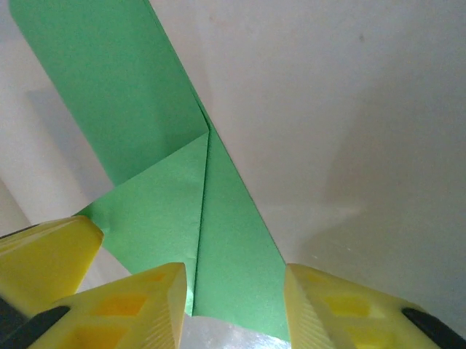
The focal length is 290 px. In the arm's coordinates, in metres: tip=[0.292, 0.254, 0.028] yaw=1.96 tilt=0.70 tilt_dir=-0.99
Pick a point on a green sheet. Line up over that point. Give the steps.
Green sheet: at (180, 205)
Where the gripper would land: (263, 248)
Error right in the image: about -0.043 m
Error up in the image: about -0.001 m
Image right, in the arm's axes = (cos(yaw), sin(yaw)) = (cos(1.96), sin(1.96)) = (-0.379, 0.925)
Image up, in the arm's axes = (-sin(yaw), cos(yaw)) = (-0.925, -0.379)
Move = error right * image right + error up * image up = -0.043 * (-0.379, 0.925) + (-0.001) * (-0.925, -0.379) = (0.017, -0.039) m
New position = tip + move = (0.292, 0.254) + (0.017, -0.039) = (0.309, 0.215) m
Distance to move = sqrt(0.017^2 + (-0.039)^2) = 0.043 m
Lined up before moving (within 0.02 m)? 0.043 >= 0.02, so no
